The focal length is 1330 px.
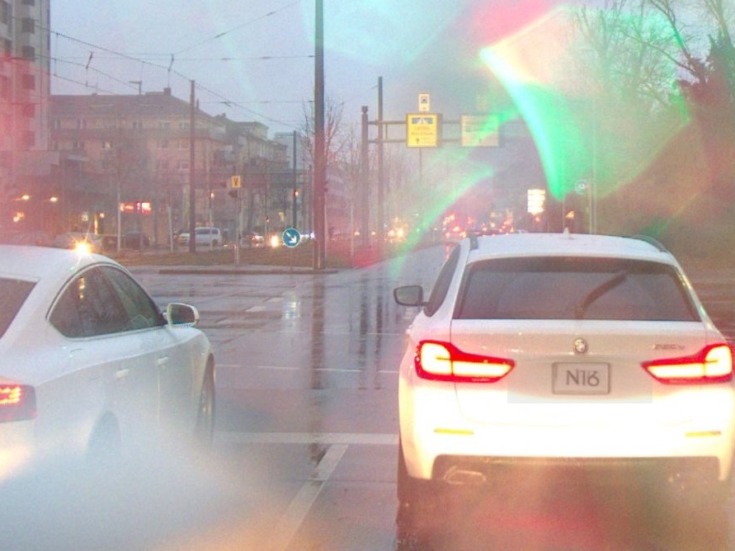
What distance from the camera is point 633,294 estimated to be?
637 centimetres

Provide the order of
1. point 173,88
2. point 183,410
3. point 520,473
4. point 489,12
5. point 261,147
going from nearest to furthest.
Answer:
point 520,473 < point 183,410 < point 261,147 < point 173,88 < point 489,12

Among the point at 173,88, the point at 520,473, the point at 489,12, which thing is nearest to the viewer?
the point at 520,473

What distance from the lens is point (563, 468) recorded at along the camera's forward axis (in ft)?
20.7

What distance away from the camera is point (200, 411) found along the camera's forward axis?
8.40m

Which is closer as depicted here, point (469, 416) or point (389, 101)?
point (469, 416)

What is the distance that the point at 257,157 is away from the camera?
49.2 m

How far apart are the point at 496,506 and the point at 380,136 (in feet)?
208

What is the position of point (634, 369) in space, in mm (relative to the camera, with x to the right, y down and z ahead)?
(1284, 436, 6335)

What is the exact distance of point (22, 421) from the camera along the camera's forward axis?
5.36 meters

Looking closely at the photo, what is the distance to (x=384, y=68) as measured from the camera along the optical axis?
226ft

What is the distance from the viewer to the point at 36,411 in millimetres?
5462

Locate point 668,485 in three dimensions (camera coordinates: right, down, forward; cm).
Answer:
(143, 95, 626)

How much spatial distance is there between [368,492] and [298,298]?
38969mm

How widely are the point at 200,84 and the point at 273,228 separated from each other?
6819mm

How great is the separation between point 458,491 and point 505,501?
23 cm

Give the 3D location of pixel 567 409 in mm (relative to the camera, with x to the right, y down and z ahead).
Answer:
(966, 618, 6392)

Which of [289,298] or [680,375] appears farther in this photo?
[289,298]

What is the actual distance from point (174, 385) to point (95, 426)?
1708mm

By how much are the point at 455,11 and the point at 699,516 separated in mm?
63637

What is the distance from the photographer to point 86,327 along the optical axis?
5.72 metres

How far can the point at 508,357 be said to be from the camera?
6412 mm

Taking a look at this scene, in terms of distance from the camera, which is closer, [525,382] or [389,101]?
[525,382]
